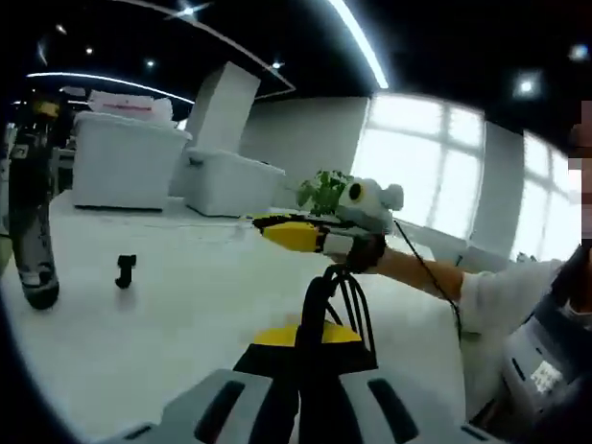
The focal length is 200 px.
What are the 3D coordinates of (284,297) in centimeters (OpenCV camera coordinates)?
(-2.0, 12.6, 32.1)

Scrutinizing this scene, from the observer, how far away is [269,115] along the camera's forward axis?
3.906 meters

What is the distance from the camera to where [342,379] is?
0.175ft

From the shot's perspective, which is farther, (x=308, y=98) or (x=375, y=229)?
(x=308, y=98)

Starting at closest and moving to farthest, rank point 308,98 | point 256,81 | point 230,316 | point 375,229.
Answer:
1. point 230,316
2. point 375,229
3. point 256,81
4. point 308,98

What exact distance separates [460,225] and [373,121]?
75.97 inches

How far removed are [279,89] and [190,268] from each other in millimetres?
4309

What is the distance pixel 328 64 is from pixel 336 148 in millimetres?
1389

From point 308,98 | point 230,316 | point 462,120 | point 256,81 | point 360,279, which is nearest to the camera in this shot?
point 230,316

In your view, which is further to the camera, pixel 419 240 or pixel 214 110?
pixel 214 110

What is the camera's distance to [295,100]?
11.596 ft

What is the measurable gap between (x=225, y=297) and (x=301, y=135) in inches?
138.00

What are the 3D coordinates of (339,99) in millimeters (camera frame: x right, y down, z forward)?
(714, -2122, 2968)

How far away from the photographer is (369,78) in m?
2.371

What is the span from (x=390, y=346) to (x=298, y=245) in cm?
20.4

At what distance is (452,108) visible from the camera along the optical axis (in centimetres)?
185.7

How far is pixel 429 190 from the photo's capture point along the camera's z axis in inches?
84.65

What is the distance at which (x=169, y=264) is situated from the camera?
12.05 inches

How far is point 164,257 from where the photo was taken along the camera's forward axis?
321 millimetres

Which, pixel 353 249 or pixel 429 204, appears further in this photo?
pixel 429 204

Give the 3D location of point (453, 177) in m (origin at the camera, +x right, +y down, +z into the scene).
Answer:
(1.986, -0.574, 1.950)

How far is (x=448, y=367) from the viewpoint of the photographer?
171 millimetres

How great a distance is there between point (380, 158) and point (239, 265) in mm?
2691
